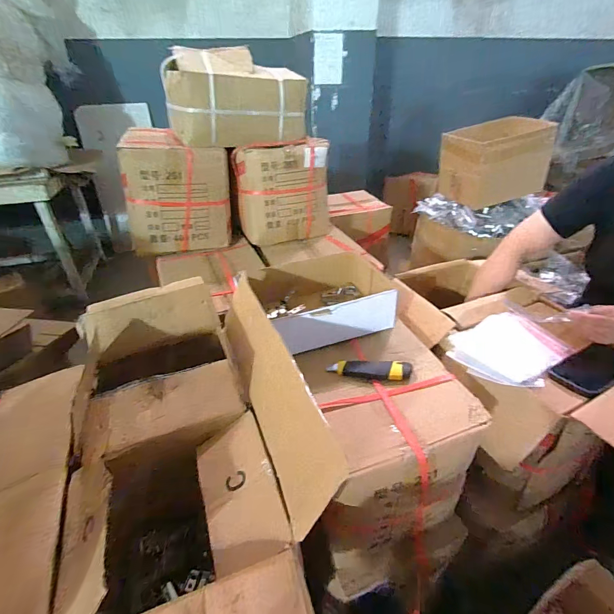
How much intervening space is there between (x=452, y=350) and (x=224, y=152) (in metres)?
0.85

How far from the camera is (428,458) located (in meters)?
0.53

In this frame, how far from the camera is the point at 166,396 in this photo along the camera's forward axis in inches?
24.66

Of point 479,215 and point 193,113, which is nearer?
point 193,113

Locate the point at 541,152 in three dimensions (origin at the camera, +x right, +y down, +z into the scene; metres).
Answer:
(0.854, -0.565, 1.284)

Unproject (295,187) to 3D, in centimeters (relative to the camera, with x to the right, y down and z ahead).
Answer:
(-3.7, -38.1, 112.7)

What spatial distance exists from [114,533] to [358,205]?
4.476ft

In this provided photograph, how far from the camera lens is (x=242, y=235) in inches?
48.10

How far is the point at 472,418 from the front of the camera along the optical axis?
56.6 cm

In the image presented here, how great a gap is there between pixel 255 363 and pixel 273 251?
62.3cm

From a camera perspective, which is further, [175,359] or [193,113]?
[193,113]

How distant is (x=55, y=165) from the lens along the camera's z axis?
2215mm

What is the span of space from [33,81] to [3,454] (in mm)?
2382

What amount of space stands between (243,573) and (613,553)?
2.699 ft

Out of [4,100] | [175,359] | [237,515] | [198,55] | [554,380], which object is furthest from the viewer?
[4,100]

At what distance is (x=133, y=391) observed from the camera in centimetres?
62.7

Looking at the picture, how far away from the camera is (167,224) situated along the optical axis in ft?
3.44

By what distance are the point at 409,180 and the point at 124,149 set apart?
7.468ft

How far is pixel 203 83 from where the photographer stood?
37.73 inches

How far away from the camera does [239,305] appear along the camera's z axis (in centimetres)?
68.9

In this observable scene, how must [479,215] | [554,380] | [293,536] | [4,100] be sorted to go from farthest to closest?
[4,100] > [479,215] > [554,380] > [293,536]

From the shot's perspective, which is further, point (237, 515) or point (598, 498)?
point (598, 498)

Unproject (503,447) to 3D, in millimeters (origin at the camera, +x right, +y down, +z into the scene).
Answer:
(343, 245, 614)
